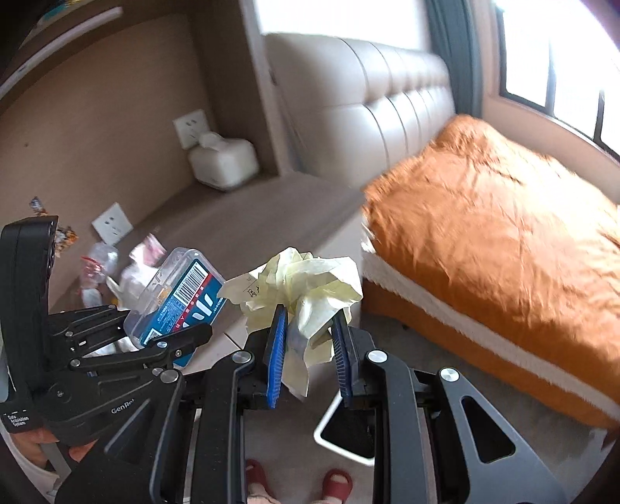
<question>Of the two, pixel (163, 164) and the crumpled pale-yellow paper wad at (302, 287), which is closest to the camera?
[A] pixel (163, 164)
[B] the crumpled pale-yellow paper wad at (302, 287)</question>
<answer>[B]</answer>
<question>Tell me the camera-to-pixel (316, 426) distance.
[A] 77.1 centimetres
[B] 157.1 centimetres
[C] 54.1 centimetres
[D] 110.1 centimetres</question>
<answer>[A]</answer>
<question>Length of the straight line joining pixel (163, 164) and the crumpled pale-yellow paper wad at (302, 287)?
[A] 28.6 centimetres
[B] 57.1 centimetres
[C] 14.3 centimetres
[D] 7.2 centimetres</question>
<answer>[B]</answer>
